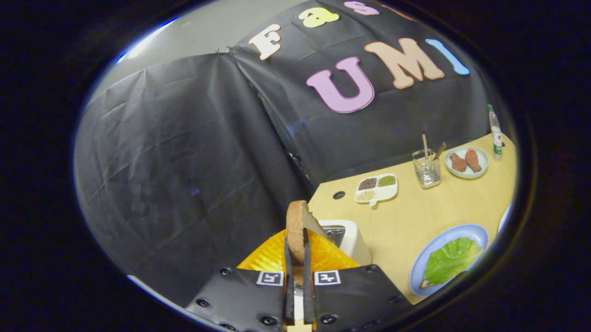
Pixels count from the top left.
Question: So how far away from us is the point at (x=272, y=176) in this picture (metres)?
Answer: 0.798 m

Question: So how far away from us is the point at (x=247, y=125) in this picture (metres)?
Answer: 0.761 m

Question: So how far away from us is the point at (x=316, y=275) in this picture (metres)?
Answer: 0.064 m

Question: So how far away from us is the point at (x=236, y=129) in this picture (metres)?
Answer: 0.713 m

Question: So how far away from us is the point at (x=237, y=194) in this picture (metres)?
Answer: 0.649 m

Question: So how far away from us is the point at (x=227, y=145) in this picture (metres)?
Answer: 0.669 m

